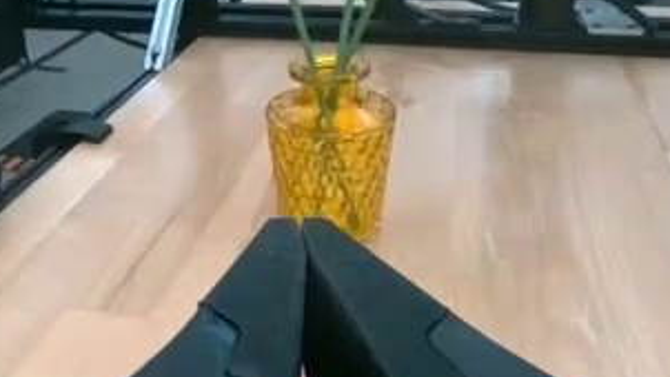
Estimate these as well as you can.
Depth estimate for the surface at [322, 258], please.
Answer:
9.1cm
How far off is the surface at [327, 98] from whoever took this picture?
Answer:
39.3cm
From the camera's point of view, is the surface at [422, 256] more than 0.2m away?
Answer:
Yes
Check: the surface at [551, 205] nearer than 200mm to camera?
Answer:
No
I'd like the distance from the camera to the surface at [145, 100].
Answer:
59.7cm
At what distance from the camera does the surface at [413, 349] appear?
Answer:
6.9cm
